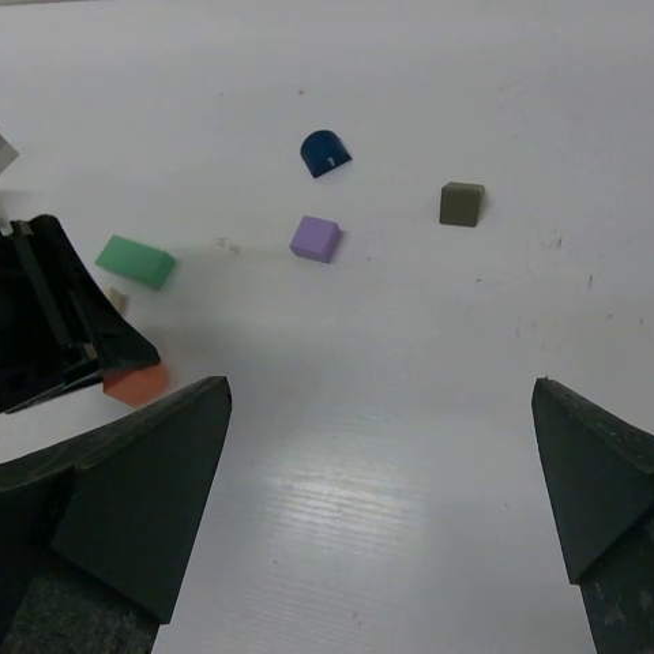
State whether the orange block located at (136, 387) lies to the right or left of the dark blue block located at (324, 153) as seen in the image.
Left.
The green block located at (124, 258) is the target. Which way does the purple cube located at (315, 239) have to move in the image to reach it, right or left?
Left.
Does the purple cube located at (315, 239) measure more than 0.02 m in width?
Yes.
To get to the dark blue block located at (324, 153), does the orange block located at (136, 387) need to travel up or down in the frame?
Up.
